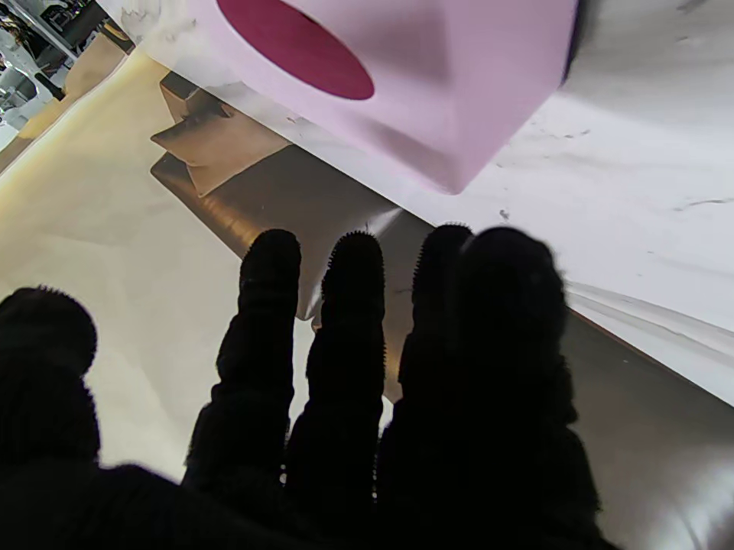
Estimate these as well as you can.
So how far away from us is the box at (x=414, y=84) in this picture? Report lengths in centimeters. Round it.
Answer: 13 centimeters
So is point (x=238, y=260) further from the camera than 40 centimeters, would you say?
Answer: Yep
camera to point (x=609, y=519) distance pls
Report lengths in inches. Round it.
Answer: 14 inches
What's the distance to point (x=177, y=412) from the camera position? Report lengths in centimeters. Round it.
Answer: 46 centimeters
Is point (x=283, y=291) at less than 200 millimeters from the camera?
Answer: Yep
